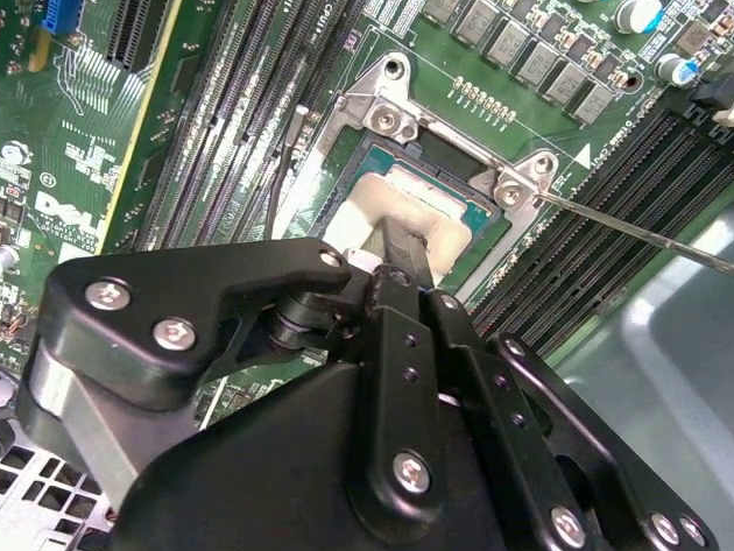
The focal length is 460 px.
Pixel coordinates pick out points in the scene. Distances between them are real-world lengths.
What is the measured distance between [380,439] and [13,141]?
156mm

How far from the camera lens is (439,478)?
0.067 m

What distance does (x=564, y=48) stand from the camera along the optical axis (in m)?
0.130

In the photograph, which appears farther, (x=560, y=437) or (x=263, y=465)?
(x=560, y=437)

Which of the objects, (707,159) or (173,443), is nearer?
(173,443)

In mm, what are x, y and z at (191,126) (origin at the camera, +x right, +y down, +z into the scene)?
(-54, -46, 142)

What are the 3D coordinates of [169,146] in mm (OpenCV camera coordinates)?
(-61, -40, 141)

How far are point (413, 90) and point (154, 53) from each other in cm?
7.7

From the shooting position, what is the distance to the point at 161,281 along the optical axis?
79mm

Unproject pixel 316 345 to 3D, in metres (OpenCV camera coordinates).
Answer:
(-0.013, 0.017, 0.114)

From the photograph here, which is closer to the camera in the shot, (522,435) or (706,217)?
(522,435)

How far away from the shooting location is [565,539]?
0.214ft

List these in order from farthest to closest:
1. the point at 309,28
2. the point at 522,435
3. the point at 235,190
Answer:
1. the point at 235,190
2. the point at 309,28
3. the point at 522,435

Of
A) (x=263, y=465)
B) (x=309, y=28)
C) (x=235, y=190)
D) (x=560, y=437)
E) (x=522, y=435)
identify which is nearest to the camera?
(x=263, y=465)

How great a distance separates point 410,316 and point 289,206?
0.217 feet

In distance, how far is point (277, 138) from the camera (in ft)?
0.472

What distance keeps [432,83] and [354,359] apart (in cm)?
8.6

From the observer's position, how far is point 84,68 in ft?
0.443

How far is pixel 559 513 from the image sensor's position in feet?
0.232

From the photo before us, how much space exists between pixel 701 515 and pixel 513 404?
79 mm

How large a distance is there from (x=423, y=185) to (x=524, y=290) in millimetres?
58

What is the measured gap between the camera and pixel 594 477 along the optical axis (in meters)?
0.099

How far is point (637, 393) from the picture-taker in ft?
0.516
